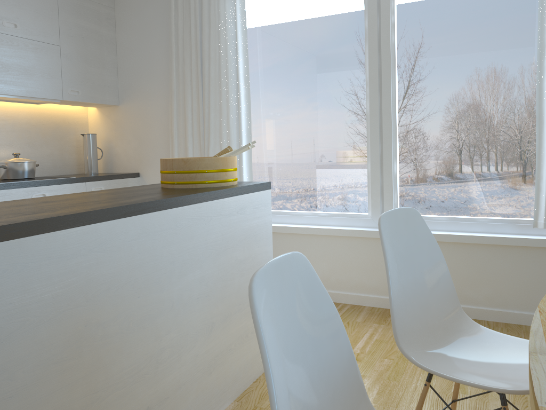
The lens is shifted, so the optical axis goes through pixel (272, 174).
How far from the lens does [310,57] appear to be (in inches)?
138

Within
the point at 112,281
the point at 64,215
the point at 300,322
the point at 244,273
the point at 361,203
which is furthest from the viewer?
the point at 361,203

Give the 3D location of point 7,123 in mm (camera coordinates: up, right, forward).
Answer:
(402, -2069, 3681)

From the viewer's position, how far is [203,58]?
3.69 metres

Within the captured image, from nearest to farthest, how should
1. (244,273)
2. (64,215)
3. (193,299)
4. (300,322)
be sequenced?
(300,322) → (64,215) → (193,299) → (244,273)

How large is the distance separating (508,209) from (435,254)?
5.18ft

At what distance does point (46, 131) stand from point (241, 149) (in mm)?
2470

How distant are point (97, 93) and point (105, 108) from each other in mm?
305

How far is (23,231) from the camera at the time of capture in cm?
119

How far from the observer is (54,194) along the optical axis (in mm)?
3371

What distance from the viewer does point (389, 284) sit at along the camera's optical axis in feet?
4.76

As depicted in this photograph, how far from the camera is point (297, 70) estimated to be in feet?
11.6

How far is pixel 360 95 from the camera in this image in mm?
3350

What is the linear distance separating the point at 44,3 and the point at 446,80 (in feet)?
9.71

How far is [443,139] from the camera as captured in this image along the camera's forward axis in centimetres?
312

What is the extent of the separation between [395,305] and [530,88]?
2087 millimetres

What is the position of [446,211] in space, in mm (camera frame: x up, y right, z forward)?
(-239, 1155, 3141)

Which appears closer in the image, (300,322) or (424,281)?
(300,322)

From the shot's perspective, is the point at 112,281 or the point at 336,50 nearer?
the point at 112,281

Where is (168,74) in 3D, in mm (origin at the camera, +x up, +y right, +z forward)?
(844, -880, 3962)

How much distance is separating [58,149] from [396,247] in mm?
3436

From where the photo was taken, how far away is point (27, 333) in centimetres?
120
